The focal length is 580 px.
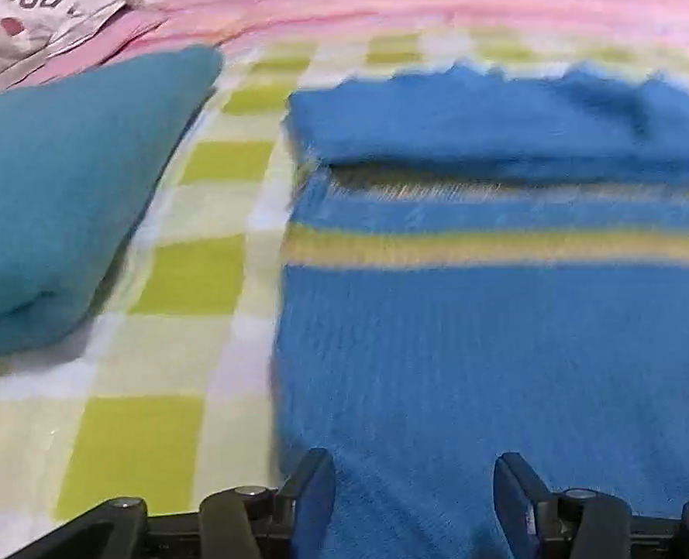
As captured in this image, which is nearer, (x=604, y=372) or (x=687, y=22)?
(x=604, y=372)

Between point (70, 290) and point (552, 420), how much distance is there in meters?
0.204

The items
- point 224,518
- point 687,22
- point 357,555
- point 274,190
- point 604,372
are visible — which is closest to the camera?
point 224,518

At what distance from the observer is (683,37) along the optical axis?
0.631 metres

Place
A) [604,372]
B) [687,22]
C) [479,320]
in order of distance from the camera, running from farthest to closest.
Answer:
[687,22]
[479,320]
[604,372]

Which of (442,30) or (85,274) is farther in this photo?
(442,30)

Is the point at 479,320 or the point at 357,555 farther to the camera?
the point at 479,320

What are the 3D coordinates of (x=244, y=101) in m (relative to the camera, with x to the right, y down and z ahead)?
(-0.083, -0.145, 0.451)

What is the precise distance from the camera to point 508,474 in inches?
4.71

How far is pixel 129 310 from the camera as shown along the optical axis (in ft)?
0.889

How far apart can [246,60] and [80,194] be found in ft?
1.207

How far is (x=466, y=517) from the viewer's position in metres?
0.164

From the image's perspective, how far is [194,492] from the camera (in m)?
0.187

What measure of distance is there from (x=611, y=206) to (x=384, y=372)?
16.2cm

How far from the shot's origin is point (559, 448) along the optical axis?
178mm

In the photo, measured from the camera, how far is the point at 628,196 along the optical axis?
290 millimetres

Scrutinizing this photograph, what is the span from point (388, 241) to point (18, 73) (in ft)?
1.884

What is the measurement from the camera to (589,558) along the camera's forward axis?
7.1cm

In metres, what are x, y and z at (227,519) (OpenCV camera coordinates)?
(-0.020, 0.039, 0.089)

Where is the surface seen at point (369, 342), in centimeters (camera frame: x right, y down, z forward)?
(1.0, 2.5, 23.1)

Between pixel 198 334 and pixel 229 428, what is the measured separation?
0.058 m

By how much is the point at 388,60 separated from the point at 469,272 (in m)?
0.345

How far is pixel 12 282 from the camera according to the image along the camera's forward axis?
221 millimetres
